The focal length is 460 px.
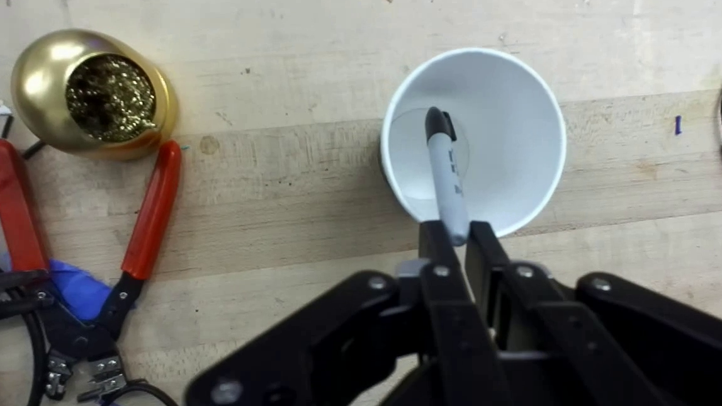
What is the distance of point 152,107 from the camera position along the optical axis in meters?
0.260

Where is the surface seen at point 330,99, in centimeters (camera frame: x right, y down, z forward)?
(-2.0, -6.9, 30.9)

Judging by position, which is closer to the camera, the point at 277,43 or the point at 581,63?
the point at 277,43

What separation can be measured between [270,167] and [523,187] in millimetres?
161

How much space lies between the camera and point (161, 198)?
0.288 metres

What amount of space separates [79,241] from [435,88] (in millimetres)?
240

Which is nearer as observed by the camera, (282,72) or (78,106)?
(78,106)

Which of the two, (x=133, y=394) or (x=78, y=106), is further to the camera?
(x=133, y=394)

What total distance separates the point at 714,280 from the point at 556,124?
0.803 ft

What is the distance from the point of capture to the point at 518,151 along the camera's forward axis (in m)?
0.247

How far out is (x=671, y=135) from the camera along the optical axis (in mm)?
337

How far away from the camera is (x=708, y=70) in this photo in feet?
1.105

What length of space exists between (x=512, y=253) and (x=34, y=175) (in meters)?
0.319

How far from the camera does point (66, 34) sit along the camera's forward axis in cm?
23.6

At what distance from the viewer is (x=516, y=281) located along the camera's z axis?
122 millimetres

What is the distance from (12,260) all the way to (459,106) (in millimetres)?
281

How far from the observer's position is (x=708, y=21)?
33.4 centimetres

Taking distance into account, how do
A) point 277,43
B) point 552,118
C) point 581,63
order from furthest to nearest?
point 581,63 → point 277,43 → point 552,118

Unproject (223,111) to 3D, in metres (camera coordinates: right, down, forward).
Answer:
(-0.089, -0.059, 0.302)

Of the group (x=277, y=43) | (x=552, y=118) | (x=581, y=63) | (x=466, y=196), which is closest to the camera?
(x=552, y=118)

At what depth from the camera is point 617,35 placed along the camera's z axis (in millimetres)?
327

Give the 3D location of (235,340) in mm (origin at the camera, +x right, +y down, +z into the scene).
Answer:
(-85, 93, 313)

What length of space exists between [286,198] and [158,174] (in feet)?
0.259
